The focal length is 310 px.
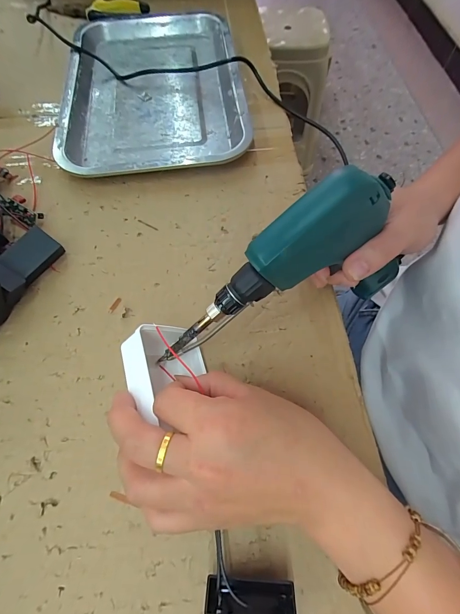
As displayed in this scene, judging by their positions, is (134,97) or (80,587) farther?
(134,97)

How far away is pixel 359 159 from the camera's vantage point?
1.491 m

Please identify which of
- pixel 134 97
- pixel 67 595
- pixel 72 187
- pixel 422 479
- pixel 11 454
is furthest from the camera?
pixel 134 97

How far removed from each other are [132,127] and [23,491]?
36.7cm

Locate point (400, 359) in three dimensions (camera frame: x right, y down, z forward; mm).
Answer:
(148, 46, 268)

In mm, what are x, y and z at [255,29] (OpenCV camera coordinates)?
(39, -424, 462)

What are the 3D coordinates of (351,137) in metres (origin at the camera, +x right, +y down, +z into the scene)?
(0.632, -0.882, 1.587)

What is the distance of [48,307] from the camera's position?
265 mm

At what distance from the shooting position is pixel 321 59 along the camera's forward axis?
104.4 centimetres

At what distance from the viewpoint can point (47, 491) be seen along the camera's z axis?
0.684 ft

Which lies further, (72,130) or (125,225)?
(72,130)

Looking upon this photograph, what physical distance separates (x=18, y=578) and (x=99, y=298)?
0.630 ft

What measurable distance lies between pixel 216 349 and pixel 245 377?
0.033 m

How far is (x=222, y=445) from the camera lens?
15.0 centimetres

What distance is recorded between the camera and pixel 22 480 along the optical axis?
21.1cm

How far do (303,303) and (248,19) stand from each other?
1.603ft

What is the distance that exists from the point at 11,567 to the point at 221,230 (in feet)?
0.948

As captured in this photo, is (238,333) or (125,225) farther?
(125,225)

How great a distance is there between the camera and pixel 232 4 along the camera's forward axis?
0.477 metres

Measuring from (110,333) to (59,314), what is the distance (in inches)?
1.94

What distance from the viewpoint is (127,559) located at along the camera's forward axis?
0.634ft

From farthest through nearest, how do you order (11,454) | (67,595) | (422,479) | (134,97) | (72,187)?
(134,97)
(72,187)
(422,479)
(11,454)
(67,595)

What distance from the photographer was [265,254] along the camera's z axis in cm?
18.2
